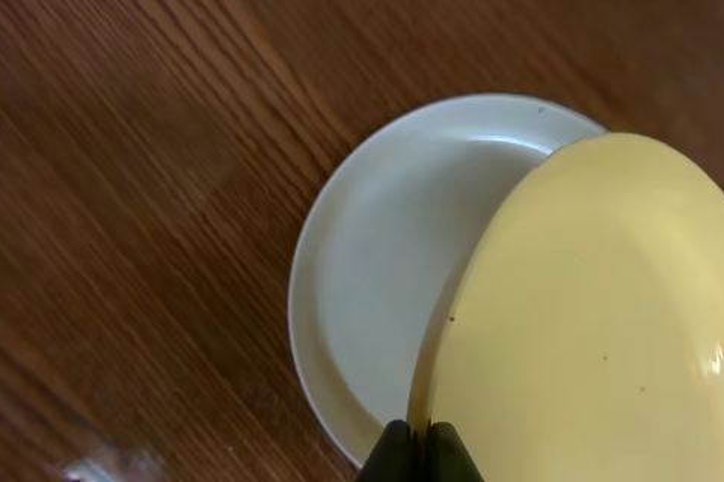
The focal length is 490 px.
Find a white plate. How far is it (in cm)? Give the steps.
Location: (373, 271)
Edges: (304, 389), (507, 96)
Span in the image = √((507 − 304)² + (389 − 96)²) = 356 px
True span ≈ 15.8 cm
Depth = focal length × true span ÷ span in the image = 490 × 15.8 ÷ 356 = 21.7 cm
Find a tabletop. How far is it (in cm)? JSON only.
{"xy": [115, 179], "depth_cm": 20.8}
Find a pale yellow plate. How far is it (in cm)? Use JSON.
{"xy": [616, 362], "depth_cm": 15.1}
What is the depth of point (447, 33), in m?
0.236
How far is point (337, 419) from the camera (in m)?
0.213
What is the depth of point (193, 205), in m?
0.213
